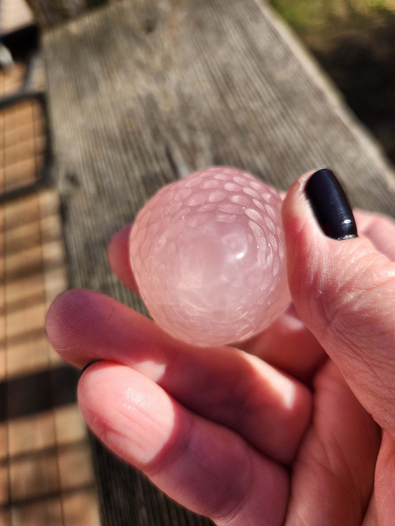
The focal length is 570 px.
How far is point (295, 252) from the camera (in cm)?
10.6
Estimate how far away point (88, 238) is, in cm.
15.0
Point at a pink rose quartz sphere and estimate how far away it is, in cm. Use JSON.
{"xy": [212, 256], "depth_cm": 10.9}
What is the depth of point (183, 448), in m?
0.116
